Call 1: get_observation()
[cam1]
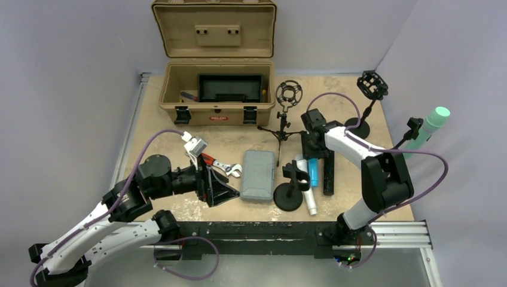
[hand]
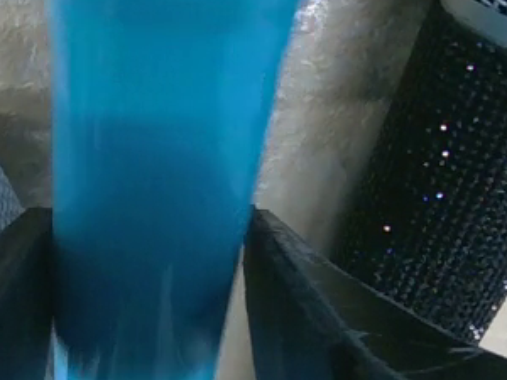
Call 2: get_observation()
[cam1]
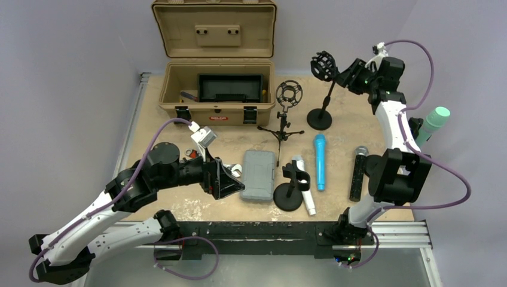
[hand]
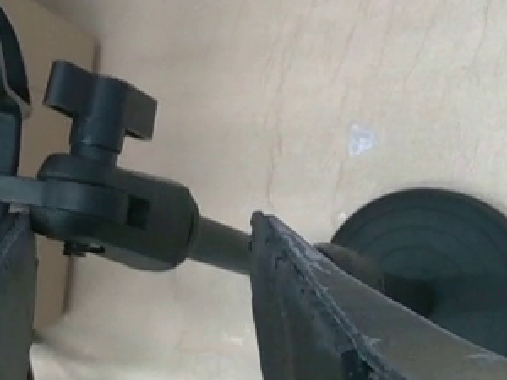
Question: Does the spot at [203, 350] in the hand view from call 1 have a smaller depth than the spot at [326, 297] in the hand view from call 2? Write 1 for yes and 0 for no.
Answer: 0

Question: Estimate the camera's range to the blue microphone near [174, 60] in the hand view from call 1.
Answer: approximately 0.101 meters

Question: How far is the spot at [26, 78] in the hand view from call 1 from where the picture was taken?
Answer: approximately 0.155 meters

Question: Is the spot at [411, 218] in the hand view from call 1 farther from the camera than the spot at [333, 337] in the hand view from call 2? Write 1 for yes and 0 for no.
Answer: 1

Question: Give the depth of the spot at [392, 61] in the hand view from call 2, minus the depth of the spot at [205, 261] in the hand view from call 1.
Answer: 0.286 meters

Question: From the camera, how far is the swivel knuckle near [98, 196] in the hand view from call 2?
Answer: approximately 0.180 meters

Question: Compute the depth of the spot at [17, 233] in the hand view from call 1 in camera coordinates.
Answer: approximately 0.118 meters

